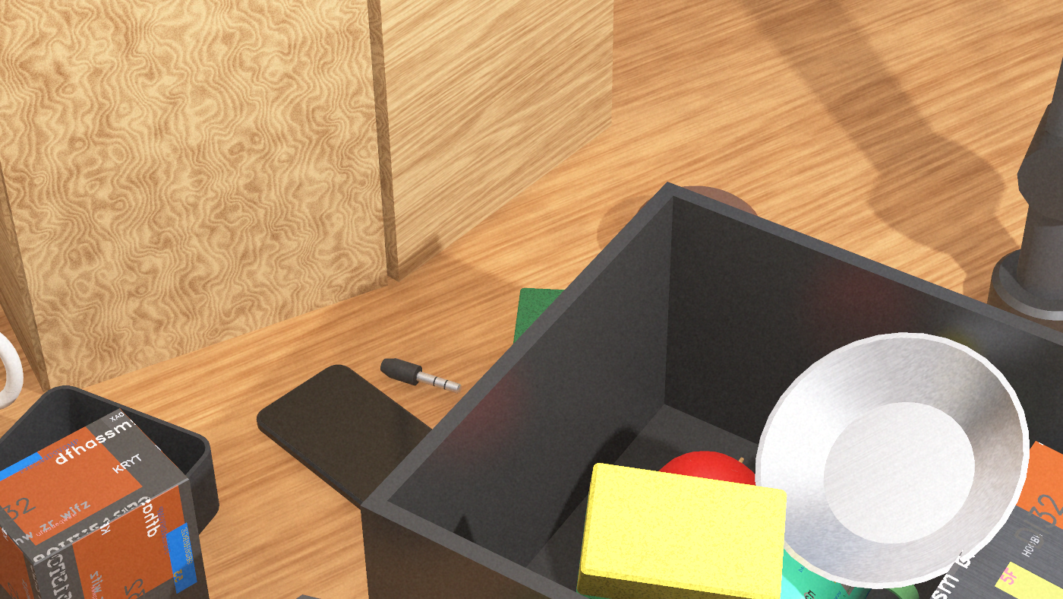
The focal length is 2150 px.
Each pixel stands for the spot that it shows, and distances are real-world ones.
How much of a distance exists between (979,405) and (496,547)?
0.280 m

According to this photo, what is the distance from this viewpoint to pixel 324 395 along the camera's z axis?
134.2cm

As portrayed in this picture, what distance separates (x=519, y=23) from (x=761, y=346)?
0.956 feet

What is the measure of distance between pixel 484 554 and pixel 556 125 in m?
0.531

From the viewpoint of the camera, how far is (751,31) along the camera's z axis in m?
1.648

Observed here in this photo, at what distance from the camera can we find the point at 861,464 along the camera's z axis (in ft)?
3.657

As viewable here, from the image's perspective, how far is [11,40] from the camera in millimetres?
1184

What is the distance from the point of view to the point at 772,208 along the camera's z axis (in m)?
1.488

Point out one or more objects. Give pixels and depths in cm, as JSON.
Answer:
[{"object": "plate", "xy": [894, 459], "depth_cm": 110.9}, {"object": "sponge", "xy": [679, 537], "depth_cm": 105.3}]

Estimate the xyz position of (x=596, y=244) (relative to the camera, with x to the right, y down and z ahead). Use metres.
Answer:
(0.044, -0.037, 1.462)

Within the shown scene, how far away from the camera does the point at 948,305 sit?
1161 millimetres

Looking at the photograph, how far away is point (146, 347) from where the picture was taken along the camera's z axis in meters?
1.365

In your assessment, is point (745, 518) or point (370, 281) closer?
point (745, 518)

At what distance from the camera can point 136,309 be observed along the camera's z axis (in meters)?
1.342

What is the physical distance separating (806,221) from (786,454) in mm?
385

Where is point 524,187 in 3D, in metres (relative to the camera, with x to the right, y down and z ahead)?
(-0.005, -0.078, 1.500)

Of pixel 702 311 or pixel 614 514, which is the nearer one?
pixel 614 514

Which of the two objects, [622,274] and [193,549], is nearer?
[193,549]
